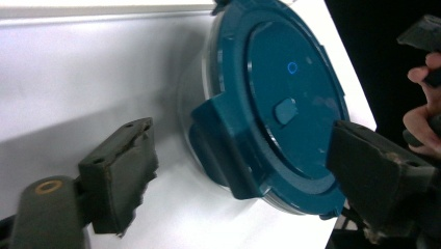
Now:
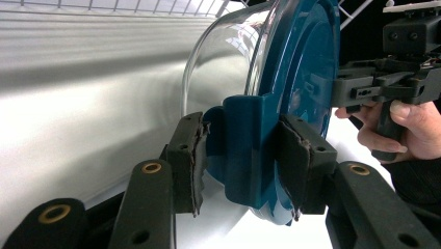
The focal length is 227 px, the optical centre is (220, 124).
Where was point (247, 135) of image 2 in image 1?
moved
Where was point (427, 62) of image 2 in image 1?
out of view
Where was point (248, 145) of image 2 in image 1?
moved
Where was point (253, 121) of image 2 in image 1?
moved
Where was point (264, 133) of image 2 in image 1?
moved
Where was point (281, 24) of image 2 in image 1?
moved
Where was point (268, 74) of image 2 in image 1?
moved
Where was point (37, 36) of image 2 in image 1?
out of view
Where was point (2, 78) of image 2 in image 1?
out of view
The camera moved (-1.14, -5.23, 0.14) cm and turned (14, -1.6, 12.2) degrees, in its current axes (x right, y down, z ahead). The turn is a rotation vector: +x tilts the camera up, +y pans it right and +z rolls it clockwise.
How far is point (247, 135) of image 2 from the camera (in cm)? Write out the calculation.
Same point in image 1: it moved, so can't triangulate
Depth by eye: about 9.5 cm
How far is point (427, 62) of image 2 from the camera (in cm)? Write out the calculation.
Same point in image 1: out of view, so can't triangulate
Depth by eye: about 20.3 cm
